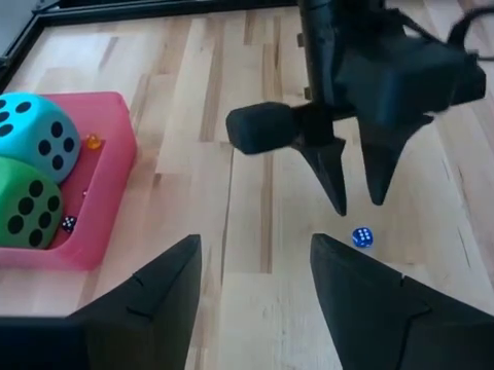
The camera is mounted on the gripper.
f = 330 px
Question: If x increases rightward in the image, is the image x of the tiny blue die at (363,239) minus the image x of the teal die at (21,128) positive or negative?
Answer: positive

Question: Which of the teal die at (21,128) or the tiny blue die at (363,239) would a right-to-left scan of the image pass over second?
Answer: the teal die

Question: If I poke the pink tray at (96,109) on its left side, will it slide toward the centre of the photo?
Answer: yes

